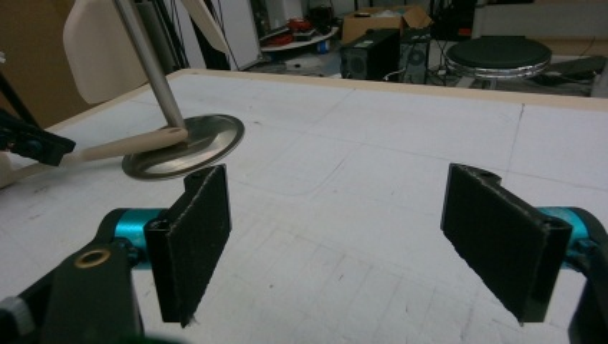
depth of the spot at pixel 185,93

53.5 centimeters

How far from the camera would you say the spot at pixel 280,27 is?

294.1 centimeters

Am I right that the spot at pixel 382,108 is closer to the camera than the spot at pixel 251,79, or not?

yep

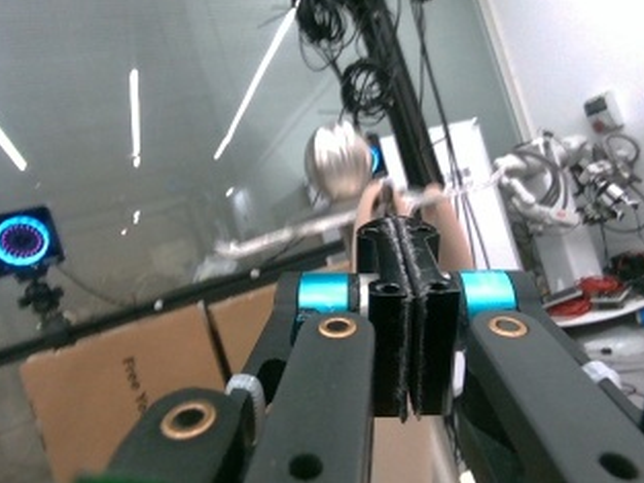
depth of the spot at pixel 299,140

312.8 centimeters

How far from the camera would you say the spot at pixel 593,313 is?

248.3 centimeters

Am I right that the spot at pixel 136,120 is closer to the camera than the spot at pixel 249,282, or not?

nope

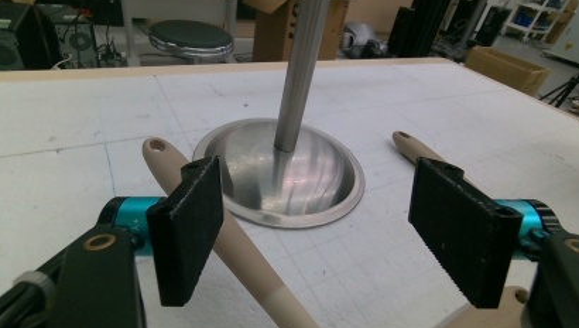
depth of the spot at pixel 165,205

7.0 centimeters

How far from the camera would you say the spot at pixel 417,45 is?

257.4 centimeters

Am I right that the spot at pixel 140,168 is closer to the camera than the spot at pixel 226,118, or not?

yep

